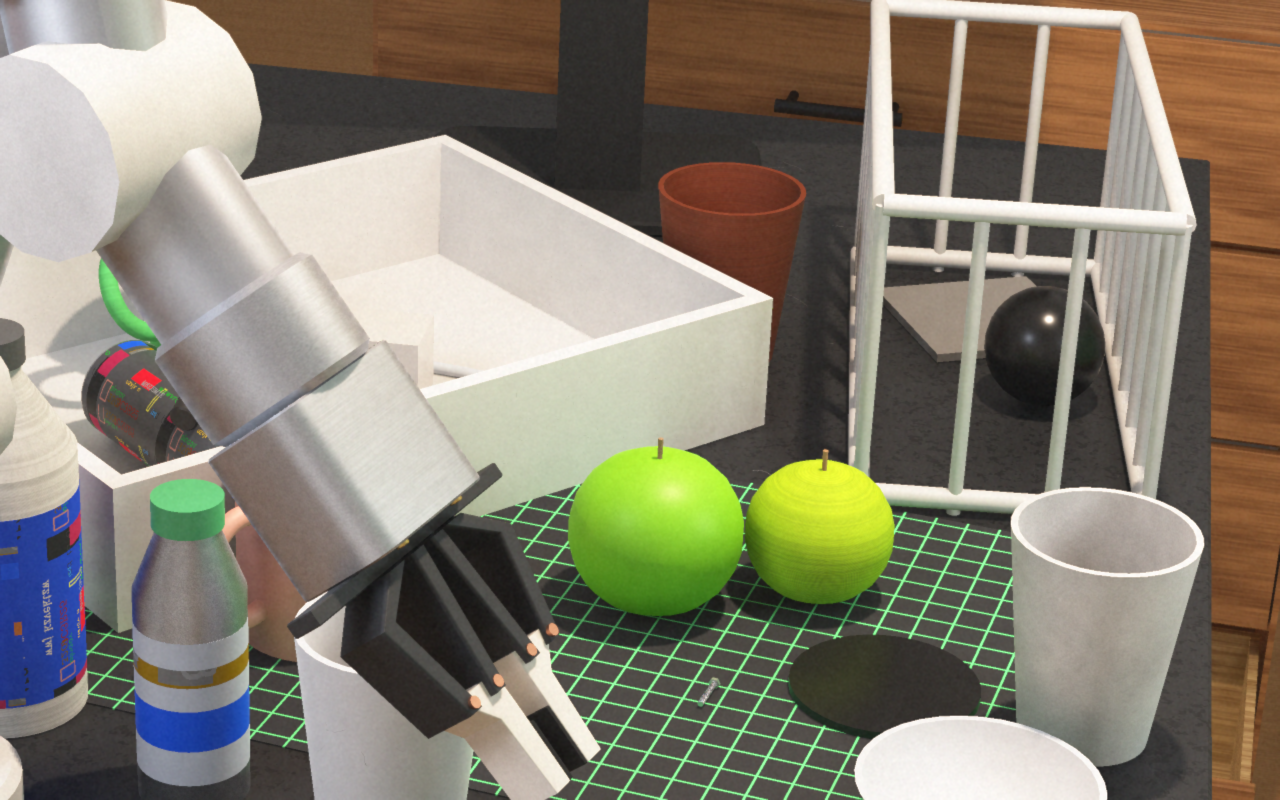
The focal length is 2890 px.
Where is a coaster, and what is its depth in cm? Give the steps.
Pixel: (880, 683)
Edges: (789, 687), (980, 687)
Apparent size = 980 - 789 = 191 px
Actual size ~ 8.8 cm
Distance from the camera = focal length * actual size / apparent size = 2890 * 8.8 / 191 = 133.2 cm
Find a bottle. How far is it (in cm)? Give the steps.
Pixel: (191, 651)
Edges: (133, 641), (247, 638)
Apparent size = sqrt((247 - 133)**2 + (641 - 638)**2) = 114 px
Actual size ~ 4.6 cm
Distance from the camera = focal length * actual size / apparent size = 2890 * 4.6 / 114 = 116.6 cm
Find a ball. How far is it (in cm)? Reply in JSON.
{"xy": [1037, 345], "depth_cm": 157.5}
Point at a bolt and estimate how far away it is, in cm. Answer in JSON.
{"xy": [709, 690], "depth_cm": 131.2}
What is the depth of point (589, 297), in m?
1.66
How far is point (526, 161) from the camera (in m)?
1.90
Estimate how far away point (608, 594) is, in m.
1.36
